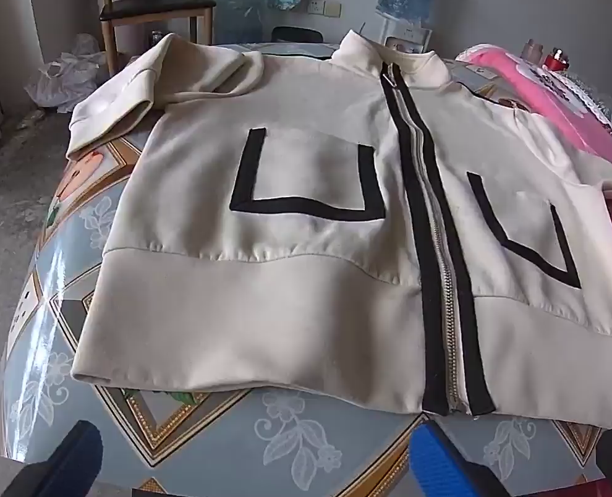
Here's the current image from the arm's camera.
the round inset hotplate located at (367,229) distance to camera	No round inset hotplate visible
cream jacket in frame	Yes
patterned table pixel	(190,450)
